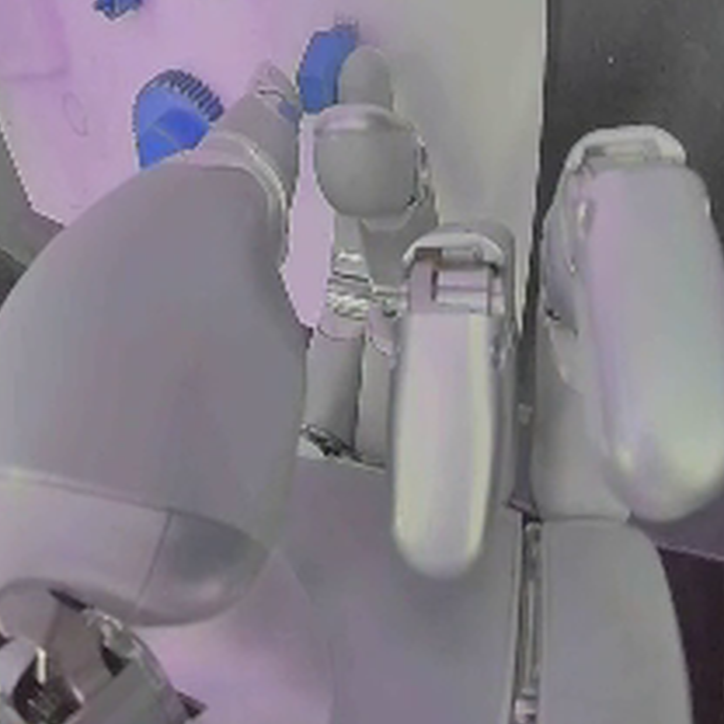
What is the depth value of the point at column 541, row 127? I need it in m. That's 0.128 m.
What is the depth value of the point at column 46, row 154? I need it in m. That's 0.267 m.
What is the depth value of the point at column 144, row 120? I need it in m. That's 0.178 m.
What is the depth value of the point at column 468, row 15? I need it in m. That's 0.114 m.
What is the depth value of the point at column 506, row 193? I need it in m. That's 0.145 m.
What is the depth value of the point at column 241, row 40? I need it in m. That's 0.149 m.
